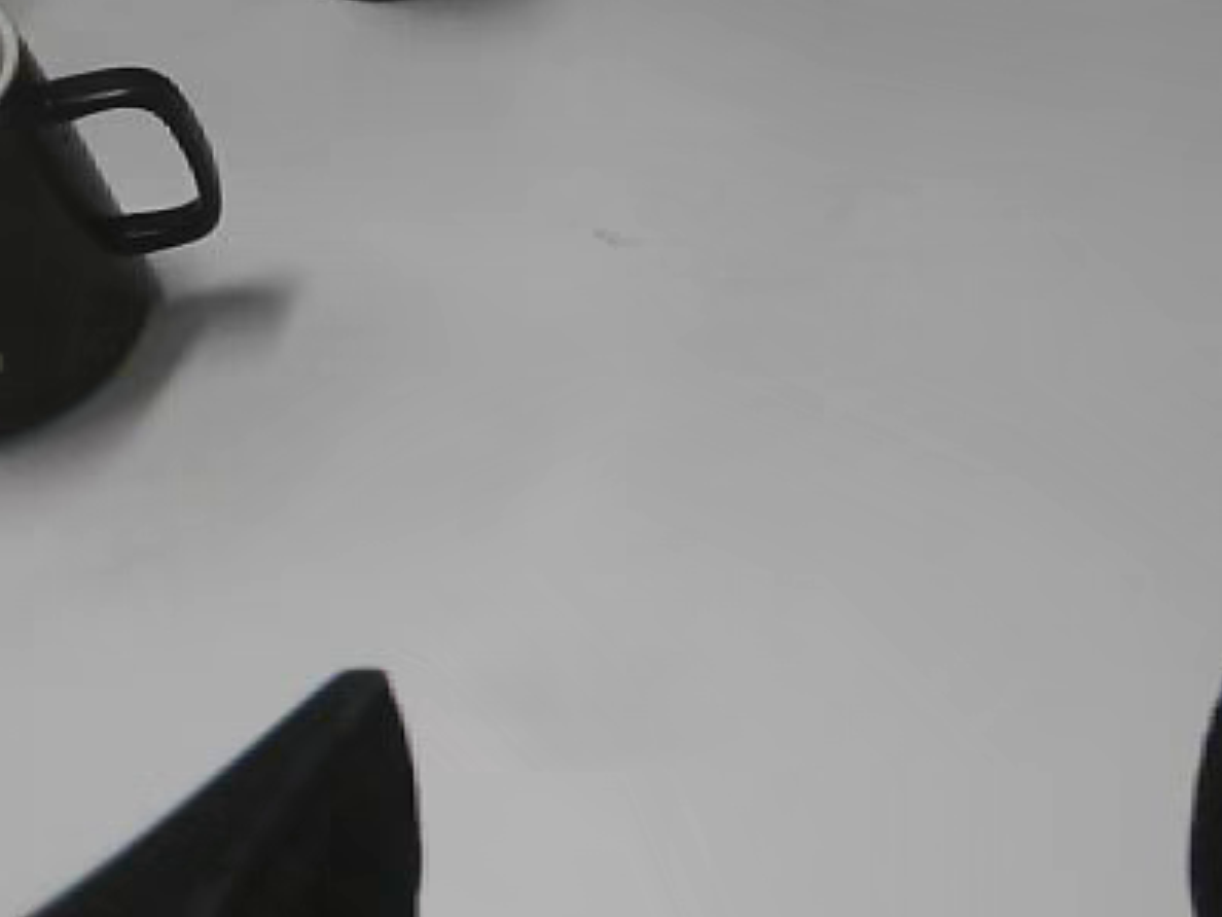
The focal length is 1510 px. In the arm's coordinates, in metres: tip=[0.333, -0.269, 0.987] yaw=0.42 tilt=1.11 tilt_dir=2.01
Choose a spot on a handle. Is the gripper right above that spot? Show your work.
Handle: at (106, 91)
Where the gripper would land: below the image
Gap right in the image ≈ -0.175 m
Gap up in the image ≈ 0.260 m
Image right, in the arm's axes = (cos(yaw), sin(yaw)) = (cos(0.42), sin(0.42)) = (0.913, 0.408)
Image up, in the arm's axes = (-sin(yaw), cos(yaw)) = (-0.408, 0.913)
Move = gap right × image right + gap up × image up = -0.175 × (0.913, 0.408) + 0.260 × (-0.408, 0.913) = (-0.266, 0.166) m
New position = tip + move = (0.333, -0.269) + (-0.266, 0.166) = (0.067, -0.103) m
Distance to move = √((-0.266)² + 0.166²) = 0.314 m
Lined up (within 0.02 m)? 0.314 ≥ 0.02, so no
